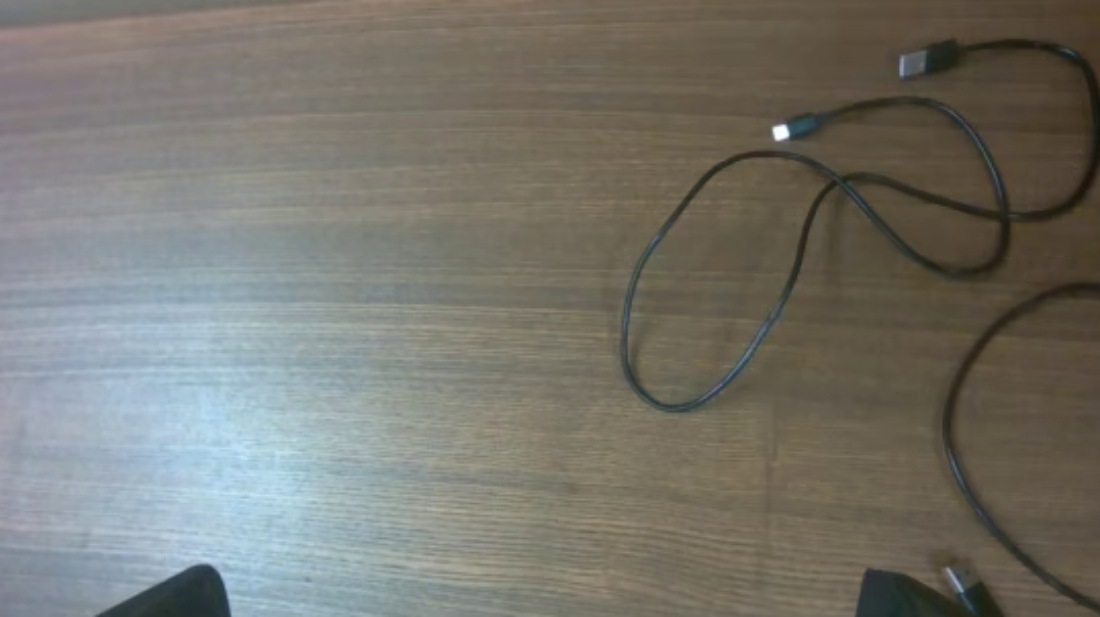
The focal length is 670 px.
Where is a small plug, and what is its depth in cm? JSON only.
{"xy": [937, 56], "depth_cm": 37.7}
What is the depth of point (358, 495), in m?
0.36
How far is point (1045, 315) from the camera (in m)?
0.33
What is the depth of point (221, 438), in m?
0.38
